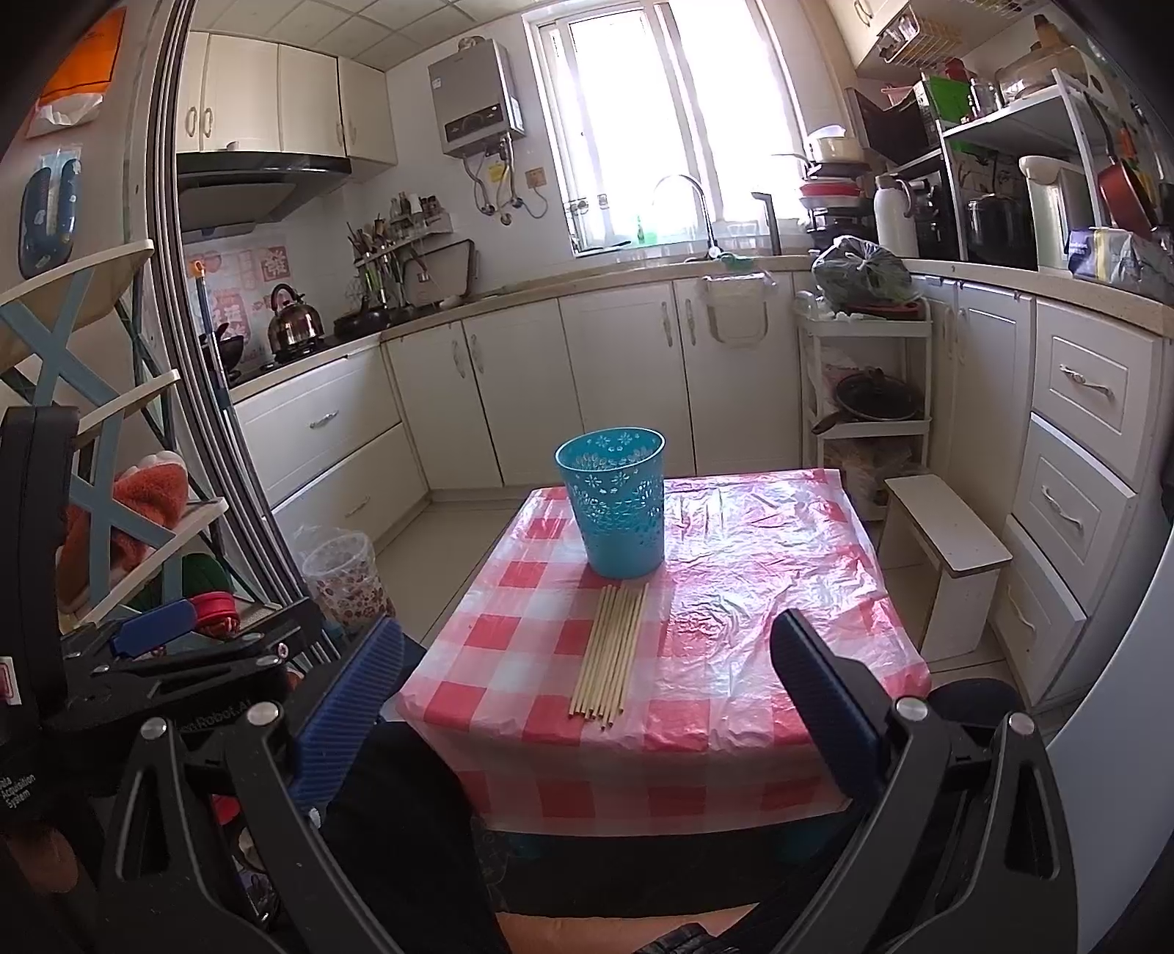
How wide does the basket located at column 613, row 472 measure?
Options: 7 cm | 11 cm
11 cm
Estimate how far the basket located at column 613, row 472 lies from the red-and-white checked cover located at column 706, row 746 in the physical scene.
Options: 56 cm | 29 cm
29 cm
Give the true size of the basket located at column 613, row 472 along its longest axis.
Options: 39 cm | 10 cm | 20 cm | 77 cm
20 cm
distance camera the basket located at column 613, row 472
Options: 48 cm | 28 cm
48 cm
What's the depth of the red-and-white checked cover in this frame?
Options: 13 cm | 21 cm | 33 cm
33 cm
